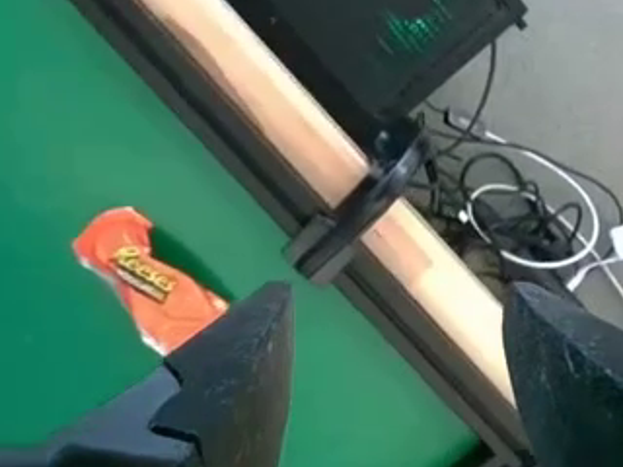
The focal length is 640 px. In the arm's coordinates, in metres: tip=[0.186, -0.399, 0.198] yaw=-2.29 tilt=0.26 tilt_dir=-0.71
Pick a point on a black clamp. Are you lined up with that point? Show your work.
Black clamp: at (322, 246)
Going straight down, the gripper lands at: (379, 220)
Error right in the image ~ -0.024 m
Error up in the image ~ -0.012 m
Image right, in the arm's axes = (cos(yaw), sin(yaw)) = (cos(-2.29), sin(-2.29)) = (-0.659, -0.752)
Image up, in the arm's axes = (-sin(yaw), cos(yaw)) = (0.752, -0.659)
Move = error right * image right + error up * image up = -0.024 * (-0.659, -0.752) + (-0.012) * (0.752, -0.659) = (0.007, 0.026) m
New position = tip + move = (0.186, -0.399) + (0.007, 0.026) = (0.193, -0.373) m
Distance to move = sqrt(0.007**2 + 0.026**2) = 0.027 m
Lined up (within 0.02 m)? 0.027 >= 0.02, so no
